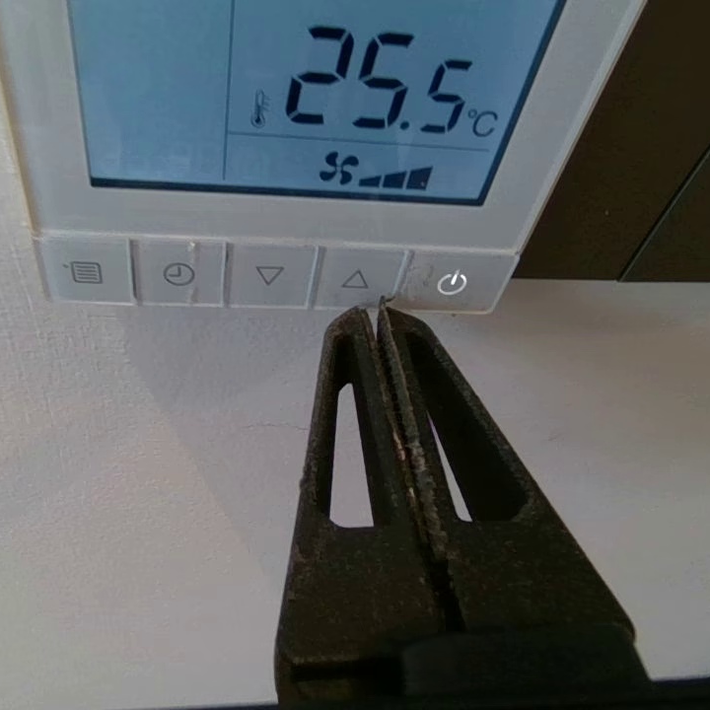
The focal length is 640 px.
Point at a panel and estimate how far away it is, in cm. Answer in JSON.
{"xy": [280, 211], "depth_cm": 9.6}
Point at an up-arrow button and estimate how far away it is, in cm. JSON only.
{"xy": [354, 280], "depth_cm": 10.7}
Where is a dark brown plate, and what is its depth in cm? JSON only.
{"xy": [694, 139], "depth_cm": 10.4}
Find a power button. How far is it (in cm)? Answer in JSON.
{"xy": [454, 283], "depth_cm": 10.9}
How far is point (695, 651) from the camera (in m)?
0.386
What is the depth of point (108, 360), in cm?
14.6
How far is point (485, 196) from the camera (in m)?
0.097
